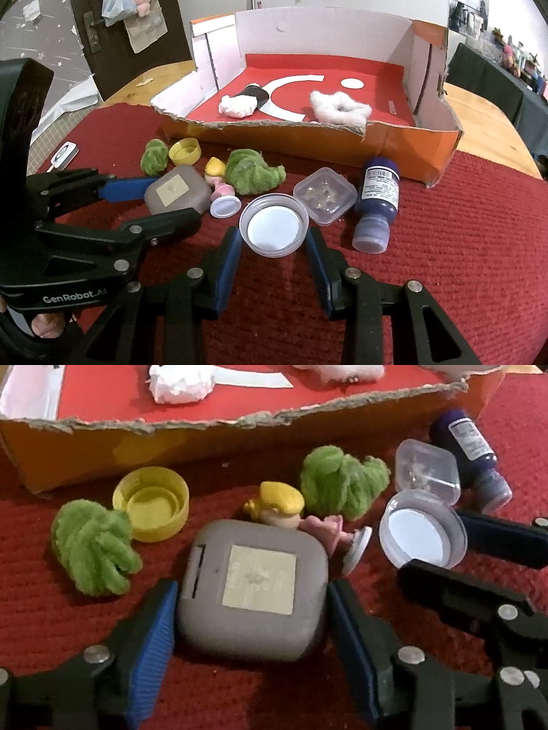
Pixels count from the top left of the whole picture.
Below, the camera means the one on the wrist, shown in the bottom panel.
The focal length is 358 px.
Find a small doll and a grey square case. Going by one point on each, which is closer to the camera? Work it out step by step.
Small doll: at (294, 512), depth ~ 13.1 cm
Grey square case: at (253, 596), depth ~ 10.8 cm
Compare the depths: 10.8 < 13.1
Closer: grey square case
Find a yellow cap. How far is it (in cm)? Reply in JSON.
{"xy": [151, 503], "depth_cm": 14.3}
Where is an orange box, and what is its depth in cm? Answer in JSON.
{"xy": [194, 442], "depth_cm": 13.5}
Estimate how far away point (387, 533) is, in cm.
13.9
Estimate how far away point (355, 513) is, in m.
0.14
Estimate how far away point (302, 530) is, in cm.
13.3
